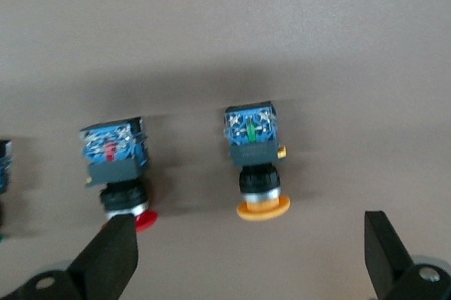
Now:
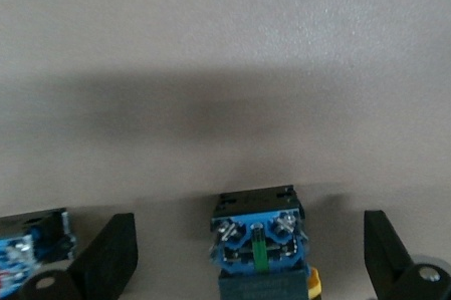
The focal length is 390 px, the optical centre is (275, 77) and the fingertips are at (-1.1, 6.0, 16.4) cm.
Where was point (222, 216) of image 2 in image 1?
[230, 112]
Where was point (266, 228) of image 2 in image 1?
[254, 119]
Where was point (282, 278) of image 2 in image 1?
[263, 145]
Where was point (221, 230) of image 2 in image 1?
[229, 120]
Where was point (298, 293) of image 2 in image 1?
[272, 153]
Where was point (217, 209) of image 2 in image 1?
[227, 110]
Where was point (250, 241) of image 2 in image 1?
[245, 125]
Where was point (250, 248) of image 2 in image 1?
[245, 129]
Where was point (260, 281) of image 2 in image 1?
[251, 146]
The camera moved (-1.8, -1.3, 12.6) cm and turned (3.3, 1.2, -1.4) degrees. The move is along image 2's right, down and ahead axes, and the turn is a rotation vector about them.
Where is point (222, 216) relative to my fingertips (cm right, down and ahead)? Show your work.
Same point in image 1: (230, 112)
Lens distortion: small
Corrected for the turn = (230, 112) rotated by (-3.3, -1.2, 1.4) degrees = (220, 134)
Parallax in y = 134 - 216 = -82 px
Pixels from centre = 134 - 77 = 57 px
Depth = (focal length * move down - pixels from centre * move ahead) / parallax = (390 * (-1.3) - 57 * 12.6) / (-82) = (-507 - 718.2) / (-82) = -1225.2 / (-82) = 14.9 cm
Right of the camera = (x - centre x) * depth / focal length = (222 - 275) * 14.9 / 390 = -2.0 cm
Down from the camera = (y - centre y) * depth / focal length = (216 - 77) * 14.9 / 390 = 5.3 cm
Offset = (right, down, depth) - fingertips = (-2.0, 5.3, 14.9) - (-1.1, 6.0, 16.4) = (-0.9, -0.7, -1.5) cm
Between the fingers? yes
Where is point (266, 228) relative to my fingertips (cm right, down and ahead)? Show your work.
Same point in image 1: (254, 119)
Lens distortion: small
Corrected for the turn = (254, 119) rotated by (-3.3, -1.2, 1.4) degrees = (244, 141)
Parallax in y = 141 - 228 = -87 px
Pixels from centre = 141 - 77 = 64 px
Depth = (focal length * move down - pixels from centre * move ahead) / parallax = (390 * (-1.3) - 64 * 12.6) / (-87) = (-507 - 806.4) / (-87) = -1313.4 / (-87) = 15.1 cm
Right of the camera = (x - centre x) * depth / focal length = (266 - 275) * 15.1 / 390 = -0.3 cm
Down from the camera = (y - centre y) * depth / focal length = (228 - 77) * 15.1 / 390 = 5.8 cm
Offset = (right, down, depth) - fingertips = (-0.3, 5.8, 15.1) - (-1.1, 6.0, 16.4) = (0.8, -0.2, -1.3) cm
Between the fingers? yes
